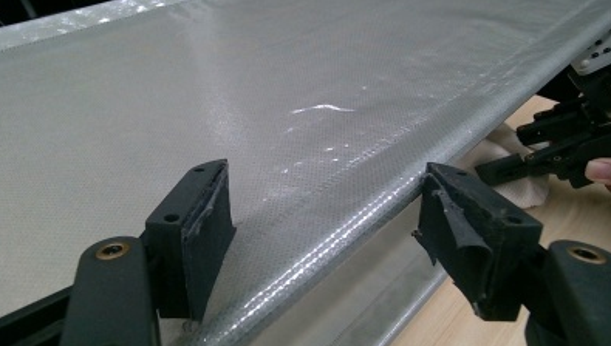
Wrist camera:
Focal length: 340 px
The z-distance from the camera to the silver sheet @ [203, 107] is 21.1 cm.
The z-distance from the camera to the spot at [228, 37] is 28.3 cm.
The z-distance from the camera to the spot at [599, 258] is 6.4 cm.
